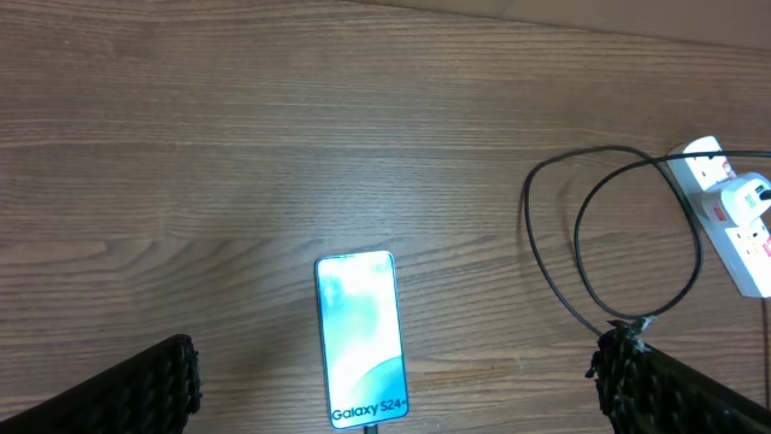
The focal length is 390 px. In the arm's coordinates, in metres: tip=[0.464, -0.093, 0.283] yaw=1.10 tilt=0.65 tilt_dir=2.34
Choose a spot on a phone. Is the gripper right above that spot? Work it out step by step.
Phone: at (359, 338)
Where the gripper would land: (310, 297)
Offset right in the picture: about 0.046 m
Offset up in the picture: about -0.037 m
Picture right, in the arm's axes = (cos(yaw), sin(yaw)) = (cos(1.10), sin(1.10)) = (0.454, 0.891)
Picture up, in the arm's axes = (-sin(yaw), cos(yaw)) = (-0.891, 0.454)
Move = offset right * picture right + offset up * picture up = 0.046 * (0.454, 0.891) + (-0.037) * (-0.891, 0.454) = (0.054, 0.024) m
Target = tip + move = (0.464, -0.093) + (0.054, 0.024) = (0.518, -0.069) m
Length of the move = sqrt(0.054^2 + 0.024^2) = 0.059 m
Lined up (within 0.02 m)? 0.059 >= 0.02, so no
